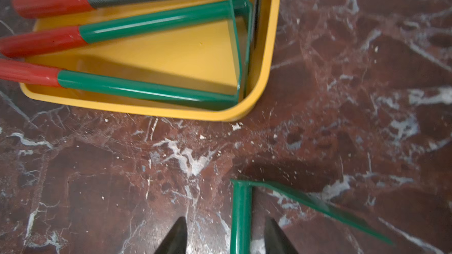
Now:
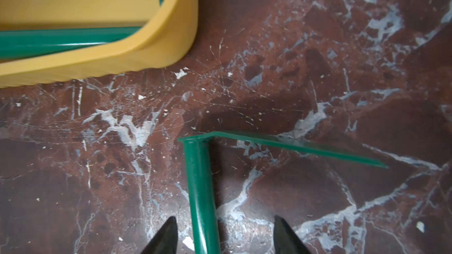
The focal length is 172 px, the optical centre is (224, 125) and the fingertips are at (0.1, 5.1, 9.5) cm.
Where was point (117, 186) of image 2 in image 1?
[169, 203]
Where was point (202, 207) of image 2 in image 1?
[241, 240]
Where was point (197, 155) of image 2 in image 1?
[244, 196]
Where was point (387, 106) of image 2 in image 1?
[402, 191]
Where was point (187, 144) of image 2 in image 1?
[238, 186]
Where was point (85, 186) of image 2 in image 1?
[143, 197]
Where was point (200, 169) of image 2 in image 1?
[244, 208]
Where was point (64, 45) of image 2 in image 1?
[163, 95]
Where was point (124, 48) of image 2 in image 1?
[217, 117]
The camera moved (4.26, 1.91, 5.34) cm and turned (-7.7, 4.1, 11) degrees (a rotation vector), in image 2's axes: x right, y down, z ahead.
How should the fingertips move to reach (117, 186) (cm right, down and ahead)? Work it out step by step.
Same point in image 1: (169, 203)
Lens distortion: small
With the camera's turn undone = (169, 203) rotated by (7.7, -4.1, -11) degrees = (172, 188)
Parallax in x = 172 - 117 = 55 px
Pixels from centre = 172 - 224 = -52 px
Depth = (focal length · move right - pixels from centre · move ahead) / parallax = (172 · 4.26 - (-52) · 5.34) / 55 = (732.72 - (-277.68)) / 55 = 1010.4 / 55 = 18.4 cm
Right of the camera ≈ -11.4 cm
Down from the camera ≈ 6.0 cm
From the fingertips = (right, down, depth) - fingertips = (-11.4, 6.0, 18.4) - (0.1, 5.1, 9.5) = (-11.5, 0.9, 8.9) cm
Is that point where the fingertips would close? no
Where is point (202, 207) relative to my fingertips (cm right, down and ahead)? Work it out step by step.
Same point in image 1: (241, 240)
Lens distortion: small
With the camera's turn undone = (241, 240) rotated by (7.7, -4.1, -11) degrees = (246, 205)
Parallax in x = 246 - 202 = 44 px
Pixels from centre = 246 - 224 = 22 px
Depth = (focal length · move right - pixels from centre · move ahead) / parallax = (172 · 4.26 - 22 · 5.34) / 44 = (732.72 - 117.48) / 44 = 615.24 / 44 = 14.0 cm
Right of the camera ≈ -1.8 cm
Down from the camera ≈ 6.2 cm
From the fingertips = (right, down, depth) - fingertips = (-1.8, 6.2, 14.0) - (0.1, 5.1, 9.5) = (-1.9, 1.1, 4.5) cm
Is that point where the fingertips would close? no
